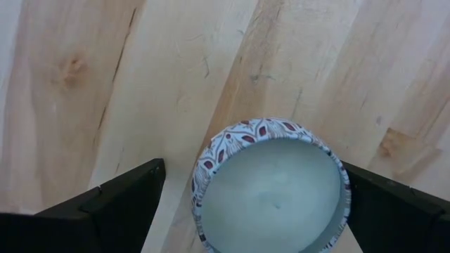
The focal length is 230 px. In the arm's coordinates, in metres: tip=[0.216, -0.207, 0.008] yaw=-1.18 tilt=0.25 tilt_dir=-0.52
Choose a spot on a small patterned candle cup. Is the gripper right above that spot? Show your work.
Small patterned candle cup: at (271, 183)
Going straight down, the gripper lands at: (247, 168)
Error right in the picture ≈ 0.004 m
Error up in the picture ≈ 0.002 m
Picture right, in the arm's axes = (cos(yaw), sin(yaw)) = (cos(-1.18), sin(-1.18)) = (0.381, -0.925)
Picture up, in the arm's axes = (-sin(yaw), cos(yaw)) = (0.925, 0.381)
Move = error right * picture right + error up * picture up = 0.004 * (0.381, -0.925) + 0.002 * (0.925, 0.381) = (0.003, -0.003) m
New position = tip + move = (0.216, -0.207) + (0.003, -0.003) = (0.219, -0.210) m
Distance to move = sqrt(0.003^2 + (-0.003)^2) = 0.004 m
Lined up (within 0.02 m)? 0.004 < 0.02, so yes
